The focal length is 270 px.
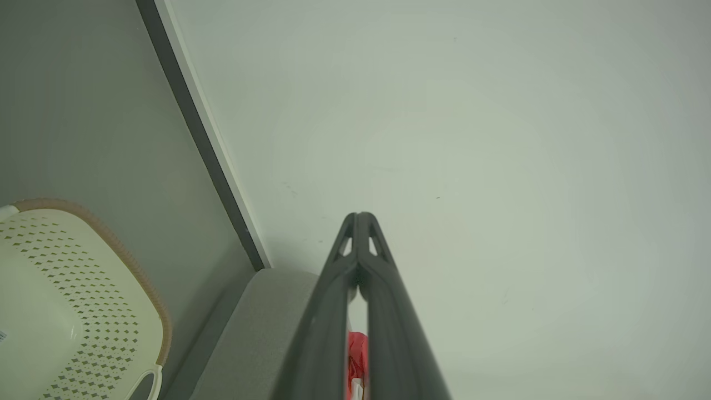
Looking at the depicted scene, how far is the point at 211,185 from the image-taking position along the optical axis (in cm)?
72.2

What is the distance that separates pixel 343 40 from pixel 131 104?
1.407 feet

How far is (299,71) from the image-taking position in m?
0.53

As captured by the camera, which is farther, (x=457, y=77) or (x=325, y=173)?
(x=325, y=173)

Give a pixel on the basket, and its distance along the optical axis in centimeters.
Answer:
(67, 311), 35.4 centimeters

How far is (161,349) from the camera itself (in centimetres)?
39.5

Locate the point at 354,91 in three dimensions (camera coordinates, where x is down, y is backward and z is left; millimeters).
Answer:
(-247, -554, 6)

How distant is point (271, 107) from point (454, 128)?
389mm

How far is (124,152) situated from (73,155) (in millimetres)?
92

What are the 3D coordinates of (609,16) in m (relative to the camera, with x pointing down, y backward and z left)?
(-0.327, -0.420, -0.423)

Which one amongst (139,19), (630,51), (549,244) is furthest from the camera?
(549,244)

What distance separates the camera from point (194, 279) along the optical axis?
0.66 m

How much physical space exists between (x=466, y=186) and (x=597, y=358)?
2.344ft

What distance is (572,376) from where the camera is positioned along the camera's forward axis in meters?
0.83

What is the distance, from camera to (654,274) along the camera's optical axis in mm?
654

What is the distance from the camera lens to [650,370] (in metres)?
0.74

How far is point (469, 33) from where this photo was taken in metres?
0.48

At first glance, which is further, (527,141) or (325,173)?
(325,173)
